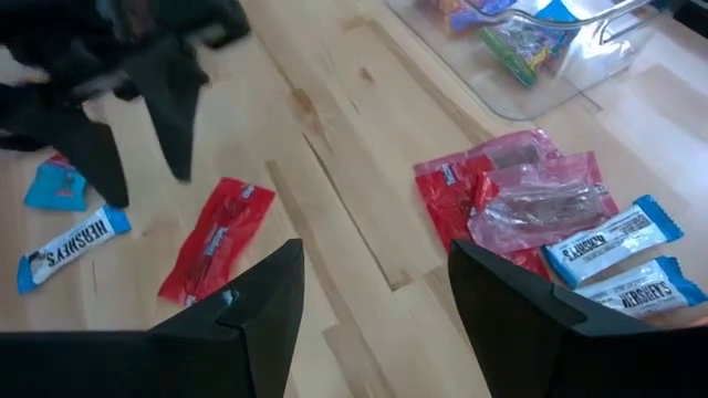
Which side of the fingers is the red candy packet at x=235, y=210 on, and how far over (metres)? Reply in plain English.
Lining my fingers up with the red candy packet at x=235, y=210 takes a sideways move of 0.110m left.
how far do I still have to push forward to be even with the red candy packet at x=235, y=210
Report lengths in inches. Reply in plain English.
Moving straight along its axis, the tool tip reaches the level of the red candy packet at x=235, y=210 after 7.2in.
